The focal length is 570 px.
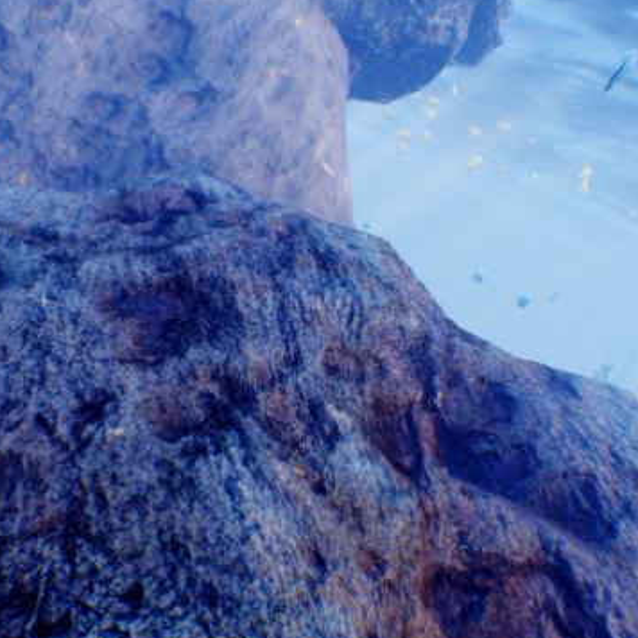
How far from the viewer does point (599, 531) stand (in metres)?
3.96

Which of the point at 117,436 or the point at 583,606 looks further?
the point at 583,606

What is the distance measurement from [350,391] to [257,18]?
701cm

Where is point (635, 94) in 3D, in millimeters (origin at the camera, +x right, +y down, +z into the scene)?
(9940, -7072, 18764)

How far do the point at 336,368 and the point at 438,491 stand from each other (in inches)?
38.0

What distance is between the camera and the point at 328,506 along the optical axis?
2.83 m

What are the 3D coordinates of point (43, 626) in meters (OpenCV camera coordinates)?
(-0.92, 1.02, 1.84)

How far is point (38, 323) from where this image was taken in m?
3.40

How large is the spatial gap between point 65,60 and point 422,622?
819cm

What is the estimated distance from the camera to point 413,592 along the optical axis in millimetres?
2763

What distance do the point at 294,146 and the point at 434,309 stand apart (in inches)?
166

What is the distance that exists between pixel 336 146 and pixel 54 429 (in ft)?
23.3

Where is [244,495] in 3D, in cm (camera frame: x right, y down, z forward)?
(-33, 77, 247)

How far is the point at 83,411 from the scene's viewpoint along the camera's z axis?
2.89m

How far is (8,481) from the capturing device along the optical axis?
8.43 ft

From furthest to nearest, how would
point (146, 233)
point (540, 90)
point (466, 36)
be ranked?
1. point (540, 90)
2. point (466, 36)
3. point (146, 233)

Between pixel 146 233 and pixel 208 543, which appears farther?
pixel 146 233

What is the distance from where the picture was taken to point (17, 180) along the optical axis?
7.66m

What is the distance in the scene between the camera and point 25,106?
25.2 ft

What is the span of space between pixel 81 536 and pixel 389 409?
80.5 inches

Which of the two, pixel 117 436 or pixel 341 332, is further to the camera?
pixel 341 332

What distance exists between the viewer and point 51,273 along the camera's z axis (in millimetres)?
3879

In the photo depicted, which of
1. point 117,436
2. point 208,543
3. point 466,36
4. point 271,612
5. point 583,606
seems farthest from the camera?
point 466,36
